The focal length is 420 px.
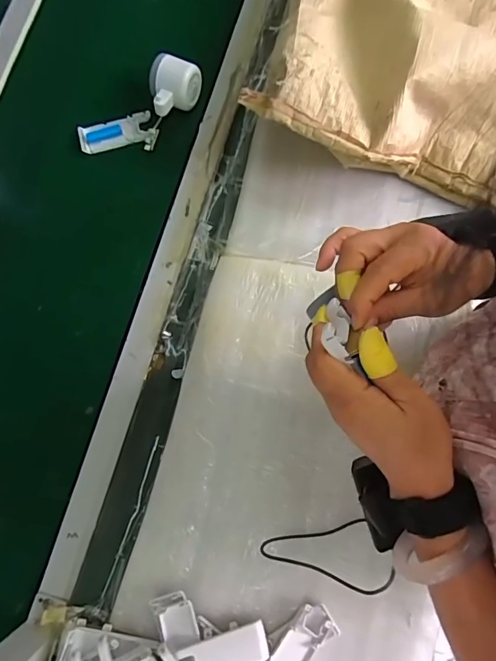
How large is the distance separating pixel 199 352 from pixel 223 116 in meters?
0.342

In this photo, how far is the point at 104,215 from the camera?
0.599 meters

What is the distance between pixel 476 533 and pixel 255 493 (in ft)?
0.954

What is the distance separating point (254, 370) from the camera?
0.533 metres

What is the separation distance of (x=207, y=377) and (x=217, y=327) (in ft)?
0.214

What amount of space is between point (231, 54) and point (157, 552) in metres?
0.678

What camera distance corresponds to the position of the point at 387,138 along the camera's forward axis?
490 mm

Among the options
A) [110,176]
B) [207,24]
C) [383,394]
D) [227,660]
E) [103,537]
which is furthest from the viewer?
[207,24]

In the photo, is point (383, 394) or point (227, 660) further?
point (227, 660)

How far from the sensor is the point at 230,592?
1.596 feet

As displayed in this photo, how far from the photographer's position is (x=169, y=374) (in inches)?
21.53

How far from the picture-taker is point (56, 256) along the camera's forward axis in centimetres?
58.7

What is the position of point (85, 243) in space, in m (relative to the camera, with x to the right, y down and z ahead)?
(-0.221, -0.117, 0.591)

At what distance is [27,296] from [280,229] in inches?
13.98

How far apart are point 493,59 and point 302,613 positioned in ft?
2.169

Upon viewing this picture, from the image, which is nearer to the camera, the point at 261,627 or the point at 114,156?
the point at 261,627

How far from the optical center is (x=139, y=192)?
60.5 centimetres

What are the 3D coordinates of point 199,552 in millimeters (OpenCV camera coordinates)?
(-57, 266, 497)

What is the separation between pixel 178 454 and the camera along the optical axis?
20.33 inches

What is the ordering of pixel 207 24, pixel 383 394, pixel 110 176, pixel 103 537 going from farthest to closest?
pixel 207 24 → pixel 110 176 → pixel 103 537 → pixel 383 394

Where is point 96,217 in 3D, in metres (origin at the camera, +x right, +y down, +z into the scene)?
(-0.207, -0.155, 0.597)

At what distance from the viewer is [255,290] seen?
0.550m

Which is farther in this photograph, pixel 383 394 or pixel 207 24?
pixel 207 24
